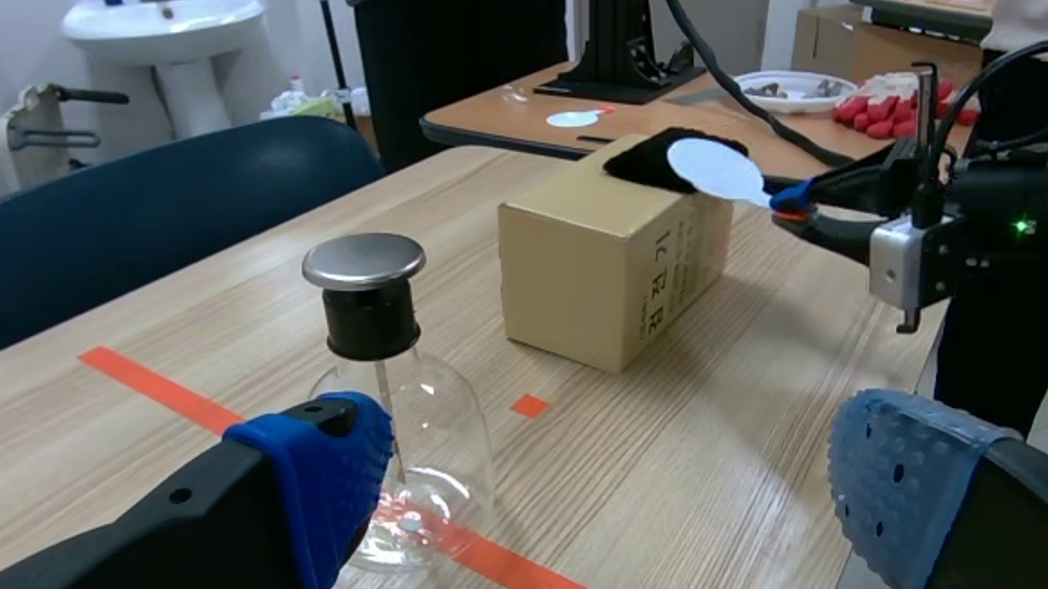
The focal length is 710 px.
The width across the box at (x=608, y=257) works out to 14.2 cm.
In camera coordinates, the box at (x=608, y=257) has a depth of 43.6 cm.
